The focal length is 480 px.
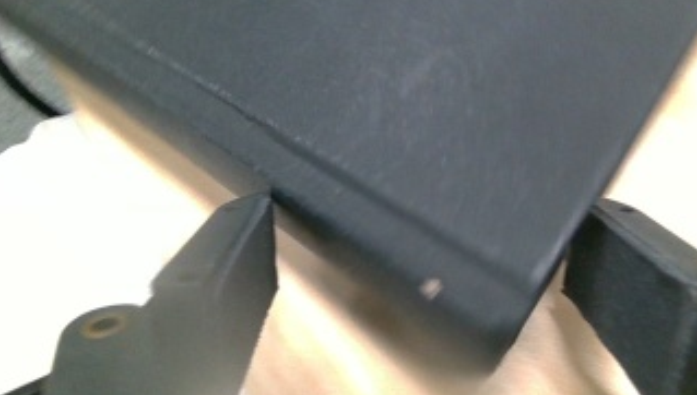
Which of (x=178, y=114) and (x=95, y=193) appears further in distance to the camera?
(x=95, y=193)

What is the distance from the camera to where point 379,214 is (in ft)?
0.316

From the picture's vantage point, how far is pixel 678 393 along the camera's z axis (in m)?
0.068

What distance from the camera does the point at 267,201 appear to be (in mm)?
95

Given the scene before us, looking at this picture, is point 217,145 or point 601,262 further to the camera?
point 217,145

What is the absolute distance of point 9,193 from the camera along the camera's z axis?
247mm

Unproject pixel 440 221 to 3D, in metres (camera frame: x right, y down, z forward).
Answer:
(0.018, 0.005, 0.093)

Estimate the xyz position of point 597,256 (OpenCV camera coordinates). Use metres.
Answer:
(0.047, 0.011, 0.086)

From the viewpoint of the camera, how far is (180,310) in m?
0.069

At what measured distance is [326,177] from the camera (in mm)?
104

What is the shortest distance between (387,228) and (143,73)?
0.098 metres

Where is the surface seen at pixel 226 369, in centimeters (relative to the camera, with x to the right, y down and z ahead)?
(-1.9, 2.7, 7.5)

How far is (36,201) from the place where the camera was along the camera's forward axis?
23.0 centimetres

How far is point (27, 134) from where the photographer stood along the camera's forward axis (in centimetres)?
123.5

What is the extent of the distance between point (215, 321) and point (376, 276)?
0.122ft

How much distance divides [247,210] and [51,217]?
175mm

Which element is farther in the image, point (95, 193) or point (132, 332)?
point (95, 193)

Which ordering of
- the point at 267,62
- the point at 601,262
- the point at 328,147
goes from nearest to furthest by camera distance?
the point at 601,262 → the point at 328,147 → the point at 267,62

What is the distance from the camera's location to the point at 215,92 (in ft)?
0.427

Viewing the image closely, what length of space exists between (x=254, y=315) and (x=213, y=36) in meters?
0.094

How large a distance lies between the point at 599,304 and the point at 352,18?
0.096 meters

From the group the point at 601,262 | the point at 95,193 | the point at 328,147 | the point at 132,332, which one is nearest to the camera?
the point at 132,332

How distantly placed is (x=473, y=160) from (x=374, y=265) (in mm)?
30
